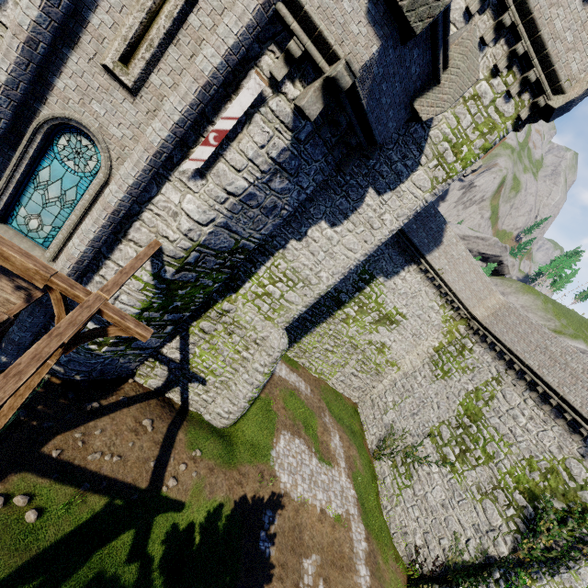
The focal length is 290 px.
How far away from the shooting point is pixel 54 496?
28.2 ft

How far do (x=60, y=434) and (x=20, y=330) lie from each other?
3.62 m

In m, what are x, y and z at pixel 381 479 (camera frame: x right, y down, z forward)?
(6.71, 14.17, 22.50)

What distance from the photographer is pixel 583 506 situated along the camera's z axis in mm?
14453

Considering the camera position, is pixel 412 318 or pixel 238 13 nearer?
pixel 238 13

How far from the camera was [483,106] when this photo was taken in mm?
10562

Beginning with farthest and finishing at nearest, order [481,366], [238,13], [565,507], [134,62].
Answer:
1. [481,366]
2. [565,507]
3. [134,62]
4. [238,13]

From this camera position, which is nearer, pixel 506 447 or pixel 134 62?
pixel 134 62

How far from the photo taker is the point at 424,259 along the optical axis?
72.3 ft

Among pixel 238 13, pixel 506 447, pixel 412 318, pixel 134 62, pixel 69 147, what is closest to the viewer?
pixel 238 13

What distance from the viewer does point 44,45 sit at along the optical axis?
6.17 metres

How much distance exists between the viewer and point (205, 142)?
7.33 m

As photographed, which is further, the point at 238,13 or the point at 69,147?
the point at 69,147

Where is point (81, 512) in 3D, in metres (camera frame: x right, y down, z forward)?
(-6.41, 6.58, 8.87)

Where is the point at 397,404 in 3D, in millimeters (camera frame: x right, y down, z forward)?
(8965, 9602, 25500)

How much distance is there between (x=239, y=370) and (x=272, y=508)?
676cm

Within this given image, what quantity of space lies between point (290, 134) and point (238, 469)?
14.4 m

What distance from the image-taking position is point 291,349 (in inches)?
956

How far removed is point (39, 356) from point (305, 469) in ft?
54.6

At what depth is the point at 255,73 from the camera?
22.1 ft

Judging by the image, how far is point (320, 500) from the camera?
16.6 meters

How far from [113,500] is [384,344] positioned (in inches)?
861

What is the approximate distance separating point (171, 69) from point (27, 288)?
21.7 ft
